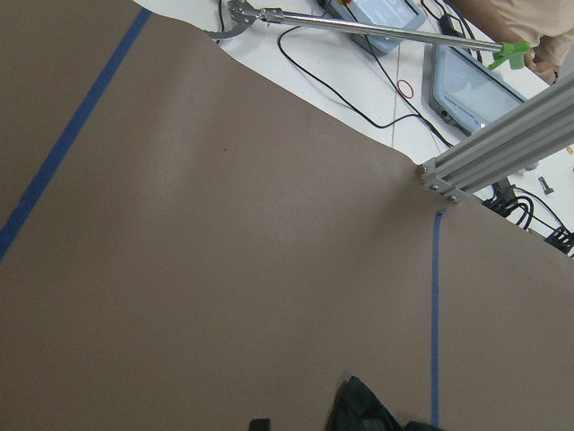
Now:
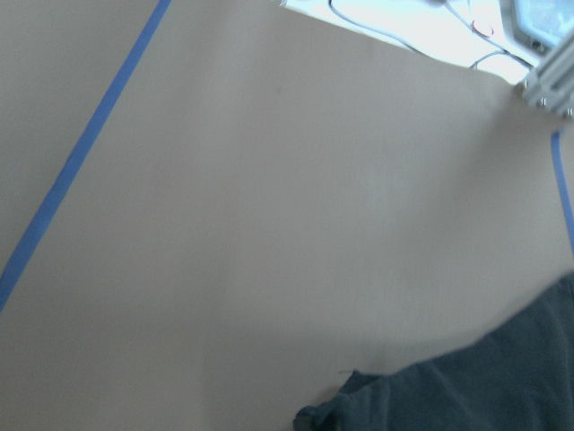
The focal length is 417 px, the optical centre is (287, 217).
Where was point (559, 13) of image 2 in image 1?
[468, 84]
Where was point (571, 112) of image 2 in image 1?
[454, 198]
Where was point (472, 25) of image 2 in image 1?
[397, 85]
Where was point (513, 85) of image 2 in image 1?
[416, 165]
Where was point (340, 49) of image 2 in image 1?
[282, 114]
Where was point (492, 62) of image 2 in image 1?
[407, 124]
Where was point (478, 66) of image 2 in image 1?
[395, 126]
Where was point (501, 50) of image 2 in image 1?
[416, 113]
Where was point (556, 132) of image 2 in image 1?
[440, 212]
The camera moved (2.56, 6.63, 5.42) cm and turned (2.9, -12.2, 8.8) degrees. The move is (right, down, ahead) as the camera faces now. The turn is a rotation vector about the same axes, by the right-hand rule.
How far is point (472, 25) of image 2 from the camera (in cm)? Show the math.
Match in image 1: (397, 85)
Lens distortion: small
With the camera's turn undone = (397, 85) rotated by (-2.9, 12.2, -8.8) degrees = (474, 75)
Disparity in y = 75 − 25 = 50 px
Pixels from centre = 75 − 217 = -142 px
Depth = (focal length × move down − pixels from centre × move ahead) ÷ disparity = (417 × 6.63 − (-142) × 5.42) ÷ 50 = (2764.71 − (-769.64)) ÷ 50 = 3534.35 ÷ 50 = 70.7 cm
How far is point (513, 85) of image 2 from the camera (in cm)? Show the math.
Match in image 1: (416, 165)
Lens distortion: small
With the camera's turn undone = (416, 165) rotated by (-2.9, 12.2, -8.8) degrees = (511, 155)
Disparity in y = 155 − 85 = 70 px
Pixels from centre = 155 − 217 = -62 px
Depth = (focal length × move down − pixels from centre × move ahead) ÷ disparity = (417 × 6.63 − (-62) × 5.42) ÷ 70 = (2764.71 − (-336.04)) ÷ 70 = 3100.75 ÷ 70 = 44.3 cm
